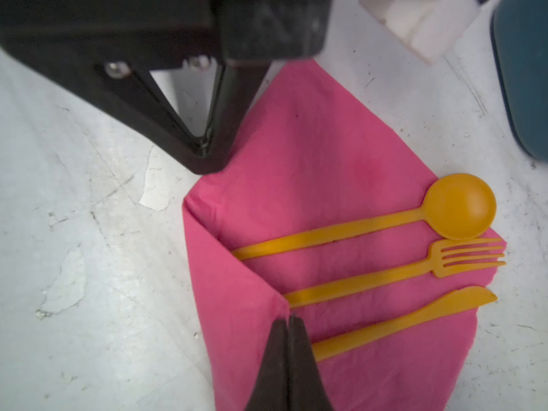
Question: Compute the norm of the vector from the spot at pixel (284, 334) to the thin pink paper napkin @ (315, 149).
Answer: Close to 3.7 inches.

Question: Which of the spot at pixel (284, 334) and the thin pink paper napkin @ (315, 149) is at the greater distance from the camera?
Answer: Probably the thin pink paper napkin @ (315, 149).

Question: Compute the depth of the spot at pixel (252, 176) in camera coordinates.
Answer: I'd say 5.1 inches.

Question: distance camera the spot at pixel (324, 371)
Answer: The camera is 5.2 inches from the spot at pixel (324, 371).

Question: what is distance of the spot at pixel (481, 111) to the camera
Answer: It's 6.8 inches away.

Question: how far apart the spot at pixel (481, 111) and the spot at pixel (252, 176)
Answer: 7.4 inches

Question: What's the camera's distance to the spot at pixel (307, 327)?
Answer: The spot at pixel (307, 327) sits about 5.2 inches away.

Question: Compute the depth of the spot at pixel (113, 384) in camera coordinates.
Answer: About 4.5 inches.

